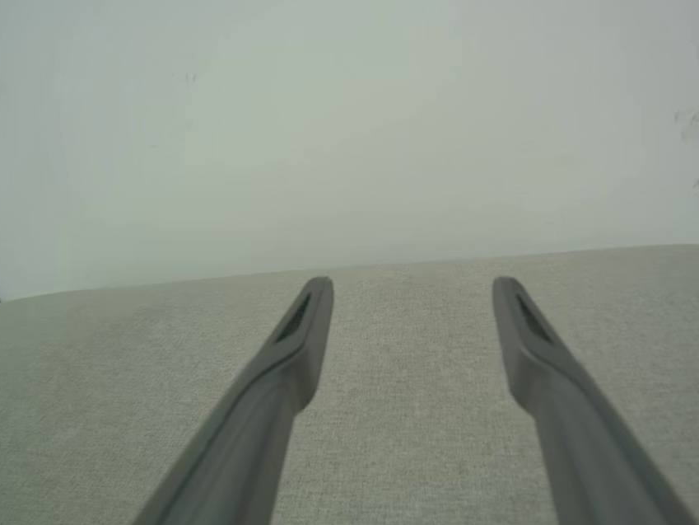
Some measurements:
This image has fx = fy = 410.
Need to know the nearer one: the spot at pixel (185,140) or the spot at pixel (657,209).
spot at pixel (657,209)
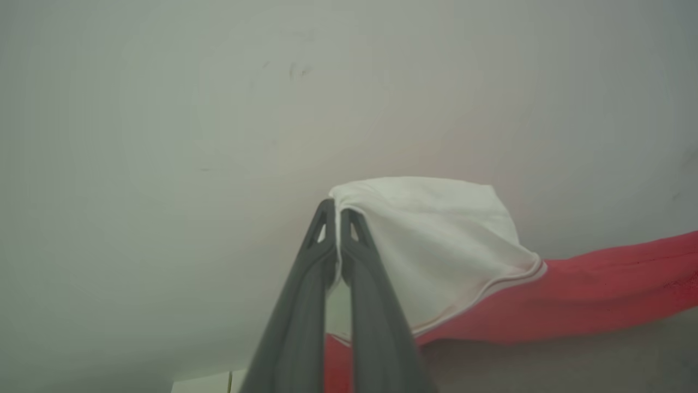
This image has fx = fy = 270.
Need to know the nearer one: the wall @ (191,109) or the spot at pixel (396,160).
wall @ (191,109)
